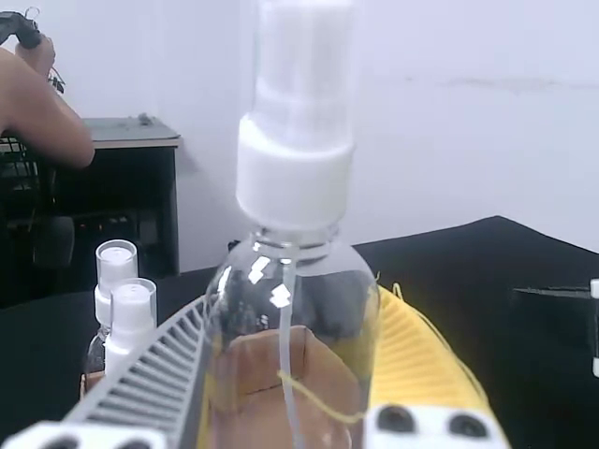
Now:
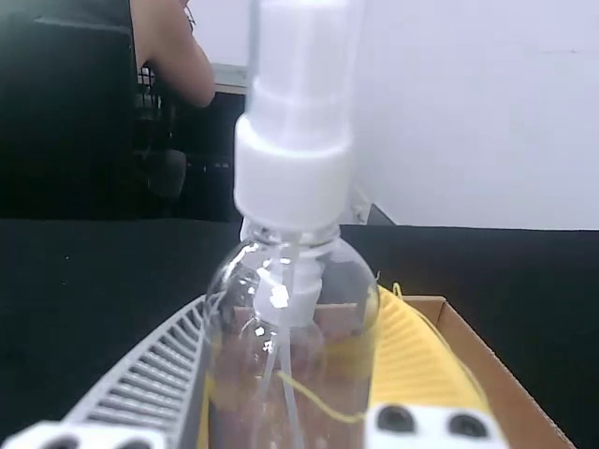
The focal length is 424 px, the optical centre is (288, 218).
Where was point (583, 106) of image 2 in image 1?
[429, 128]
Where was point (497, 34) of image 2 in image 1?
[350, 75]
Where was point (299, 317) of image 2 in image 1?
moved
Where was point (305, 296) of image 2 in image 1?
moved
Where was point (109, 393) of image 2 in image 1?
on the gripper
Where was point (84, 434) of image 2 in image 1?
on the gripper
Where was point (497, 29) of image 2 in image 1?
[350, 71]
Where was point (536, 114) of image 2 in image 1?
[395, 140]
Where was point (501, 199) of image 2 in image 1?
[384, 217]
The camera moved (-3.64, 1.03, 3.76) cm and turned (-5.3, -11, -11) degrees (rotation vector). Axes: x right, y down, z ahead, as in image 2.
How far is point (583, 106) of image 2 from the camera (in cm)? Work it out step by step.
Match in image 1: (429, 128)
Lens distortion: small
Without the rotation = (429, 128) rotated by (5.3, 11, 11) degrees = (552, 116)
Shift in x = 552 - 583 = -31 px
Pixels from centre = 552 - 288 = 264 px
Depth = (focal length * move right - pixels from centre * move ahead) / shift = (424 * (-3.64) - 264 * 3.76) / (-31) = (-1543.36 - 992.64) / (-31) = -2536 / (-31) = 81.8 cm
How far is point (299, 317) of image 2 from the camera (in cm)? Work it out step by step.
Match in image 1: it moved, so can't triangulate
Depth by eye: about 9.2 cm
